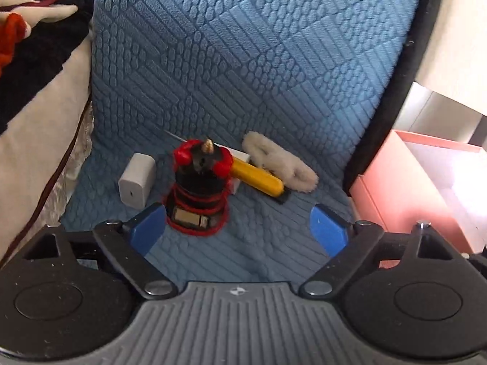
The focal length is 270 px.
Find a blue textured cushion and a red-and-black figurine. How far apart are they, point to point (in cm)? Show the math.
Blue textured cushion: at (230, 27), depth: about 26.5 cm
Red-and-black figurine: at (196, 202), depth: about 26.8 cm
Offset across the image: about 18.4 cm
Depth offset = 26.8 - 26.5 = 0.3 cm
Straight-line distance = sqrt(offset across the image^2 + depth offset^2) = sqrt(18.4^2 + 0.3^2) = 18.4 cm
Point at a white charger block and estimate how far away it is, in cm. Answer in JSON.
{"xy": [138, 177], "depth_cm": 26.4}
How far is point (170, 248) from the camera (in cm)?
25.5
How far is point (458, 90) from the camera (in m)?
0.297
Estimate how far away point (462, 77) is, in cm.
28.2
